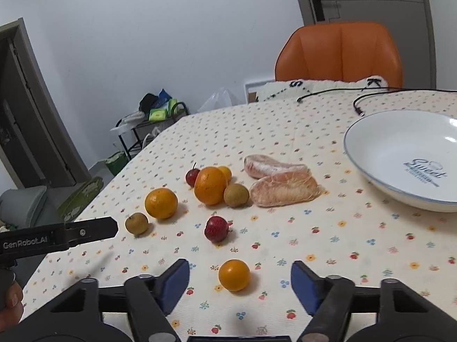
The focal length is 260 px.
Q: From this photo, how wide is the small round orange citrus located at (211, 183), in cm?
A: ~3.4 centimeters
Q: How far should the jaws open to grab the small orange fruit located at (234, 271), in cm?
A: ~2.4 centimeters
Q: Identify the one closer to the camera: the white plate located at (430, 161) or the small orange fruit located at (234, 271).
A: the small orange fruit
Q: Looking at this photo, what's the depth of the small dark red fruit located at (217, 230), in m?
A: ~0.244 meters
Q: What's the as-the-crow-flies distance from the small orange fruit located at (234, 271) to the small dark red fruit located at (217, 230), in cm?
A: ~5.9 centimeters
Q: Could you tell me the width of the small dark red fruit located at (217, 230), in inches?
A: ~0.8 inches
